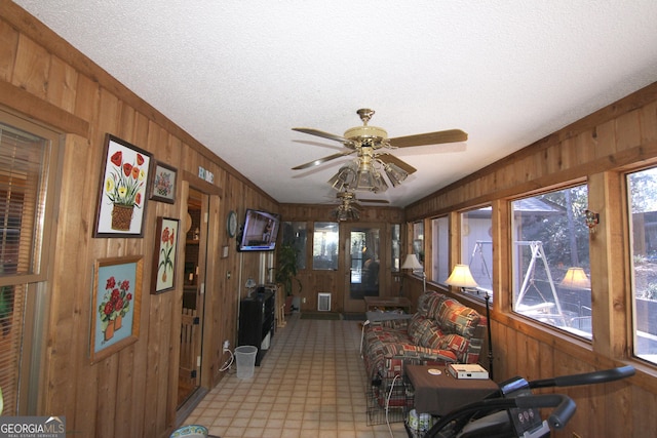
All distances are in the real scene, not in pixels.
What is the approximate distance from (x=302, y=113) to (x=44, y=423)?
2029mm

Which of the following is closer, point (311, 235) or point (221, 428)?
point (221, 428)

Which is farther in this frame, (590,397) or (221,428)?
(221,428)

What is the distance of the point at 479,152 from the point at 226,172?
265 cm

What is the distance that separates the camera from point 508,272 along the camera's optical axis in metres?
3.13

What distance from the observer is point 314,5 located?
115 centimetres

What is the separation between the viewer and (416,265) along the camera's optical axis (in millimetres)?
5109

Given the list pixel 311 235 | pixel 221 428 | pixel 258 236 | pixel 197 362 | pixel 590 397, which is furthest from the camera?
pixel 311 235

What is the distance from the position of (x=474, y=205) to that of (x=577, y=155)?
1569 millimetres

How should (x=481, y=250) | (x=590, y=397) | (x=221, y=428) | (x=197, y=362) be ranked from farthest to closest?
(x=481, y=250) → (x=197, y=362) → (x=221, y=428) → (x=590, y=397)

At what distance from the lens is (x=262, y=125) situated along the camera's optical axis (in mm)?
2359

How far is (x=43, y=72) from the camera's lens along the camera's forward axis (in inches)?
52.2

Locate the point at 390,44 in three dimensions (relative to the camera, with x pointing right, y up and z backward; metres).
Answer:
(0.27, 0.75, -1.36)

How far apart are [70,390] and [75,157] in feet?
3.60

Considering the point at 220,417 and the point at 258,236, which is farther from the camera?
the point at 258,236

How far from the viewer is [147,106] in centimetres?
201

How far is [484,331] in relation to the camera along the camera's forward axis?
9.93 ft

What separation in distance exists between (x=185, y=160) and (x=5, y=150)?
1412mm

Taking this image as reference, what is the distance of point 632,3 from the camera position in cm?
112

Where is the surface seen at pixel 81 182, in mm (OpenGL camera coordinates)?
(-1189, 178, -1528)

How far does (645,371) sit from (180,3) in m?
2.83

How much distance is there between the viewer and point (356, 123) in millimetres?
2246

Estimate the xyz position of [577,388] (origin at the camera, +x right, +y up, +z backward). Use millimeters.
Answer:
(1679, -1142, -2141)
